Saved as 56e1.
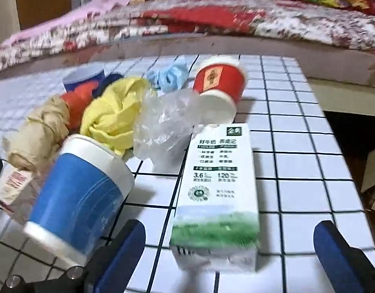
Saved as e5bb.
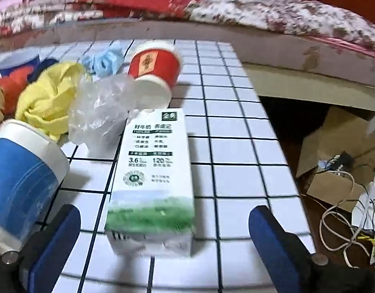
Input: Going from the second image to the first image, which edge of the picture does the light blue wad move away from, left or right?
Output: Left
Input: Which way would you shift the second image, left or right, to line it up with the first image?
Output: Right
